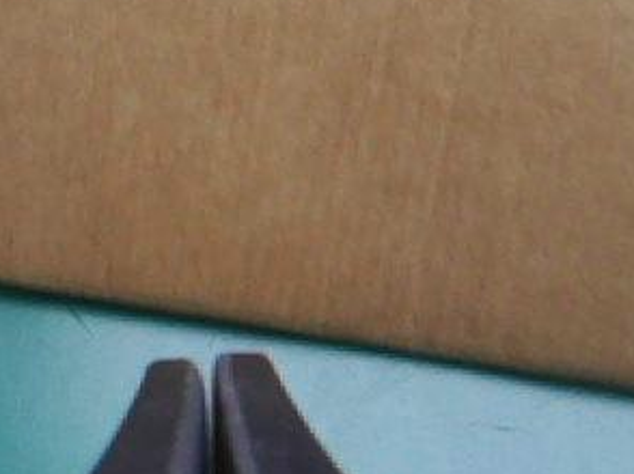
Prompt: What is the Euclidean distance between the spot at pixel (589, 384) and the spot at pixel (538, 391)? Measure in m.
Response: 0.013 meters.

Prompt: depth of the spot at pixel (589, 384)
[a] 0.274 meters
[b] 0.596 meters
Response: a

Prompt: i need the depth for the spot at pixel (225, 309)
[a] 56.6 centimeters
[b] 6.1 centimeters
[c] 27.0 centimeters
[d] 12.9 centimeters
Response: c

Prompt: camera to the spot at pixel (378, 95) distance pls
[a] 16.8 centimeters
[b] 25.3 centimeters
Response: b

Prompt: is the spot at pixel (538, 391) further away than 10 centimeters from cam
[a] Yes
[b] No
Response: a

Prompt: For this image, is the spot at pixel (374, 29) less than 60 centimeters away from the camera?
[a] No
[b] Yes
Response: b

